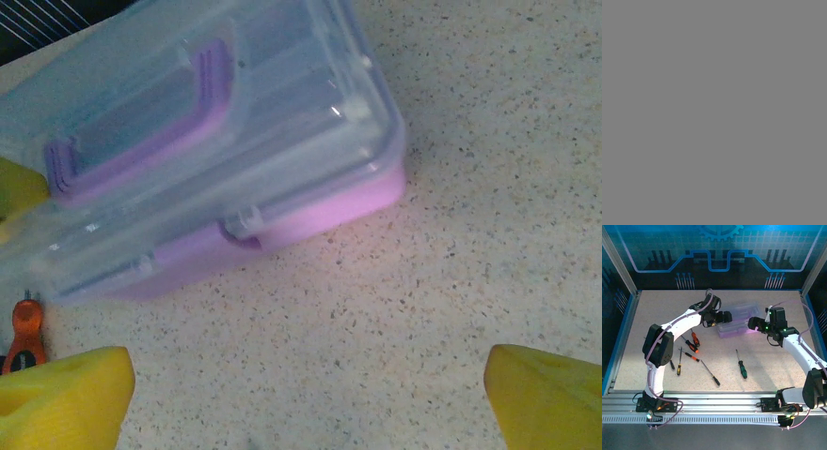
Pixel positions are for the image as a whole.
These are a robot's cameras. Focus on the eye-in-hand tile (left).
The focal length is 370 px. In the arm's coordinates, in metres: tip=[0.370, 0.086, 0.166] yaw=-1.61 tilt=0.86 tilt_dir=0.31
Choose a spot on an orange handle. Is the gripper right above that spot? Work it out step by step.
Orange handle: at (26, 333)
Going straight down, the gripper lands at: (401, 358)
Offset right in the image: about -0.340 m
Offset up in the image: about 0.023 m
Image right, in the arm's axes = (cos(yaw), sin(yaw)) = (cos(-1.61), sin(-1.61)) = (-0.039, -0.999)
Image up, in the arm's axes = (-sin(yaw), cos(yaw)) = (0.999, -0.039)
Move = offset right * image right + offset up * image up = -0.340 * (-0.039, -0.999) + 0.023 * (0.999, -0.039) = (0.036, 0.339) m
Target = tip + move = (0.370, 0.086) + (0.036, 0.339) = (0.406, 0.425) m
Distance to move = sqrt(0.036^2 + 0.339^2) = 0.341 m
Lined up (within 0.02 m)? 0.341 >= 0.02, so no
